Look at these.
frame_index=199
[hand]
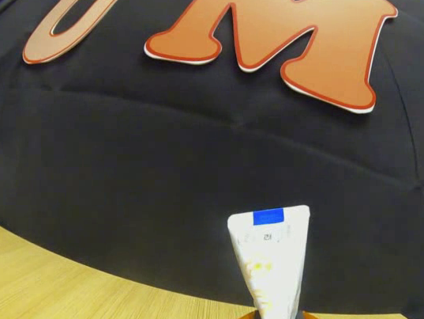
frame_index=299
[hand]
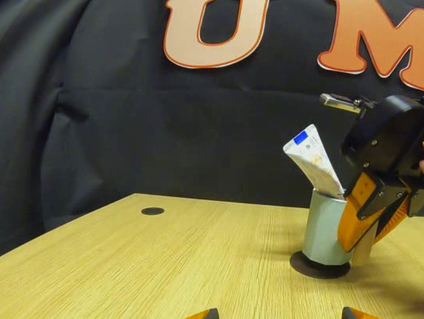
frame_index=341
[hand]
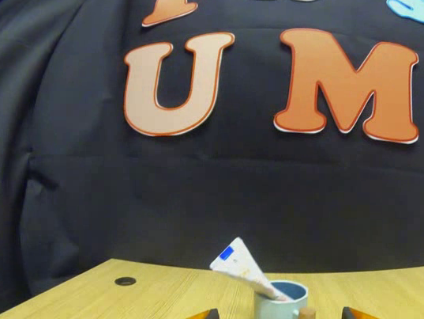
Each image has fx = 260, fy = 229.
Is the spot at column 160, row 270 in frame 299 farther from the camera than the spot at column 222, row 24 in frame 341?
no
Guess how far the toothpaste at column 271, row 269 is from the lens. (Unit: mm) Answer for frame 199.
roughly 111 mm
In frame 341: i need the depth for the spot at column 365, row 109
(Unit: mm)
roughly 546 mm
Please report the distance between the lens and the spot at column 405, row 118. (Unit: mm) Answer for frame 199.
roughly 345 mm
